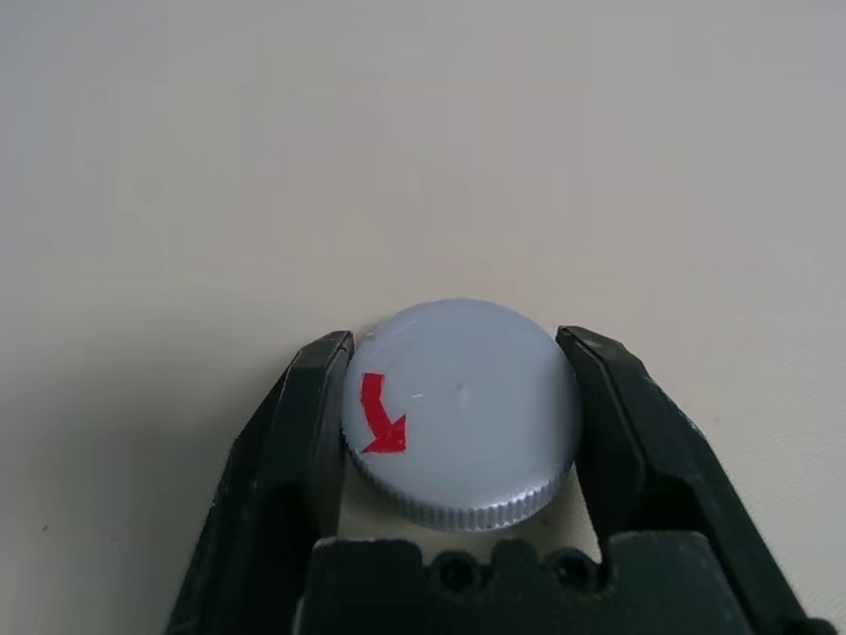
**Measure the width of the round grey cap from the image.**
That'd be about 46 millimetres.

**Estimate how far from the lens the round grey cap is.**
101 millimetres, roughly.

